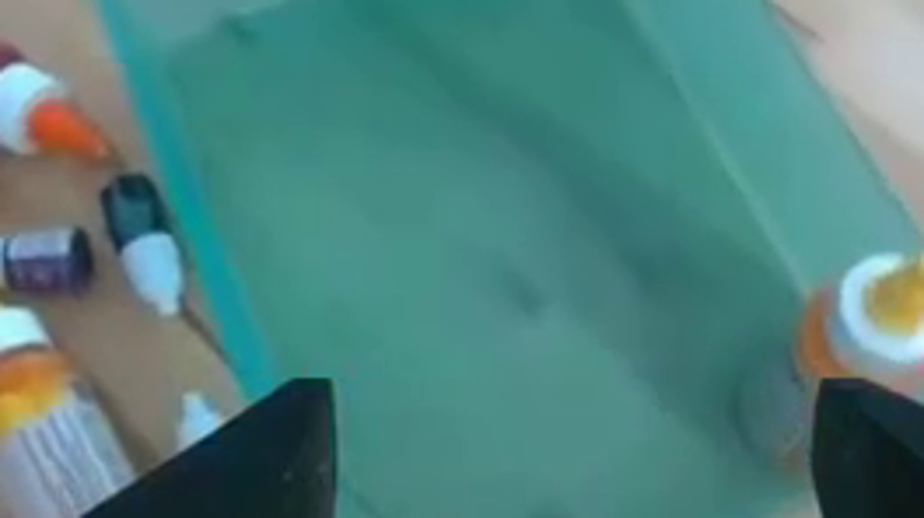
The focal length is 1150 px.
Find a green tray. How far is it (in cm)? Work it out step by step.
Location: (523, 183)
Endpoints: (215, 310), (820, 89)
Span in pixels = √((820 − 215)² + (310 − 89)²) = 644 px
Actual span ≈ 22.1 cm
Distance from the camera = focal length × actual span ÷ span in pixels = 1150 × 22.1 ÷ 644 = 39.5 cm
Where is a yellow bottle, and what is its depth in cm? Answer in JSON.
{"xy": [43, 428], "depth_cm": 31.7}
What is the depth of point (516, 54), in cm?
40.9
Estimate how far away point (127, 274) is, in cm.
36.1
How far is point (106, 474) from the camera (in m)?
0.316
